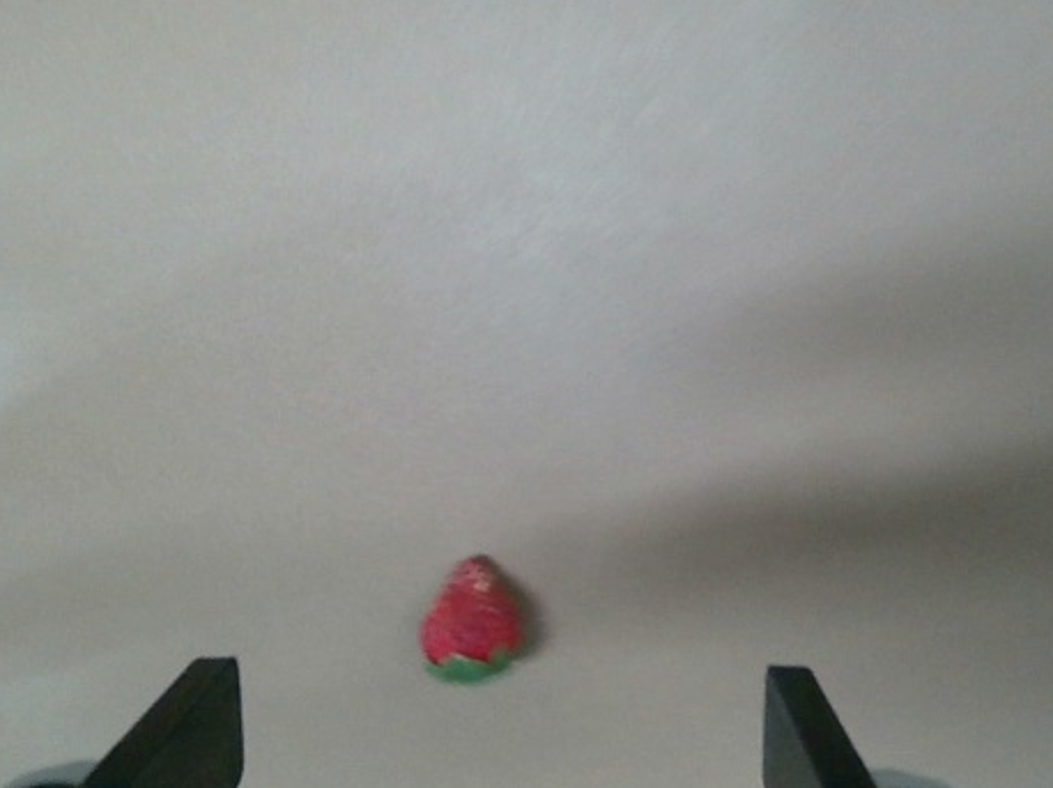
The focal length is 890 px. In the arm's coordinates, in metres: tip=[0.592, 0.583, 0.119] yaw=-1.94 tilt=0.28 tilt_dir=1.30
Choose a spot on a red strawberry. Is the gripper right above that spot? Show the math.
Red strawberry: pixel (474, 635)
Where the gripper would land: (634, 497)
Offset right in the picture ≈ -0.050 m
Offset up in the picture ≈ -0.046 m
Picture right, in the arm's axes = (cos(yaw), sin(yaw)) = (cos(-1.94), sin(-1.94)) = (-0.361, -0.933)
Picture up, in the arm's axes = (-sin(yaw), cos(yaw)) = (0.933, -0.361)
Move = offset right · picture right + offset up · picture up = -0.050 · (-0.361, -0.933) + (-0.046) · (0.933, -0.361) = (-0.025, 0.063) m
New position = tip + move = (0.592, 0.583) + (-0.025, 0.063) = (0.567, 0.646) m
Length of the move = √((-0.025)² + 0.063²) = 0.068 m
Lined up (within 0.02 m)? 0.068 ≥ 0.02, so no
